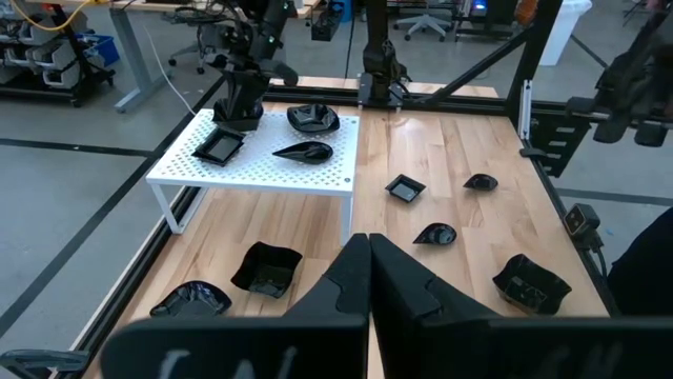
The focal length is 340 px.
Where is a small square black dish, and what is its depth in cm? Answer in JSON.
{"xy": [405, 188], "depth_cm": 69.5}
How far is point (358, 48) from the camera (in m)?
3.387
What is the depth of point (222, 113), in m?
0.584
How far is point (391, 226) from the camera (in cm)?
62.9
